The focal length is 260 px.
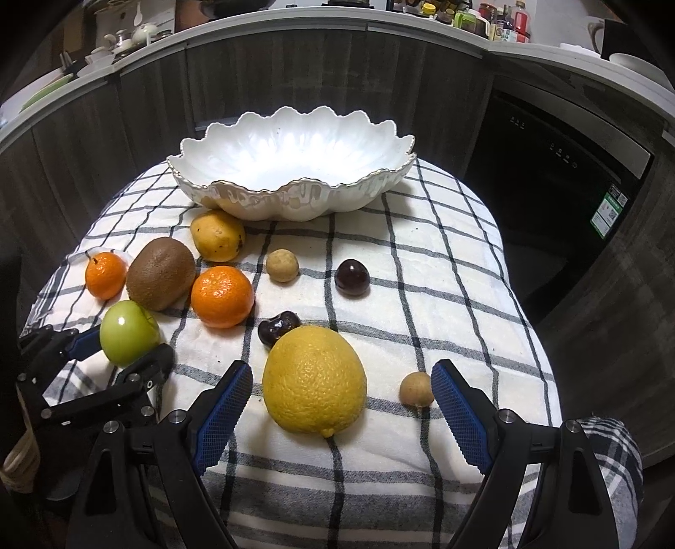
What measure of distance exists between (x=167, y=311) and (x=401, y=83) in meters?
0.842

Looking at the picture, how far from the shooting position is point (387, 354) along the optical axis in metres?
0.176

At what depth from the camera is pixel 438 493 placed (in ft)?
0.375

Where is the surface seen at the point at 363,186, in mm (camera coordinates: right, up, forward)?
(18, 85, 198)

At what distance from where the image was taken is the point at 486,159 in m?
0.636

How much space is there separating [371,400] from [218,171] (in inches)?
12.88

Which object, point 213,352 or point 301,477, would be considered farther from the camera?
point 213,352

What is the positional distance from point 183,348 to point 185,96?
0.964m

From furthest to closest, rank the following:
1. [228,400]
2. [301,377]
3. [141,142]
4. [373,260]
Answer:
[141,142] > [373,260] > [301,377] > [228,400]

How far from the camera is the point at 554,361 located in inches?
13.81

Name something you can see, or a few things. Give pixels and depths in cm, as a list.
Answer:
- lemon [314, 378]: 11.1 cm
- small tan fruit [417, 388]: 14.4 cm

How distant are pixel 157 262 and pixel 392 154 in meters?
0.283

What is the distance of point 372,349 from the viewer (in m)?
0.179

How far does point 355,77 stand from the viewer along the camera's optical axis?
59.5cm

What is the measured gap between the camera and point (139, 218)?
0.852 ft

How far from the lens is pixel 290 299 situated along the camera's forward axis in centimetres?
20.2

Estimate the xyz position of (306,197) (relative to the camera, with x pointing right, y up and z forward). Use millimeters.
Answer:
(-26, 71, 187)

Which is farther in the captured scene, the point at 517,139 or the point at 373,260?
the point at 517,139
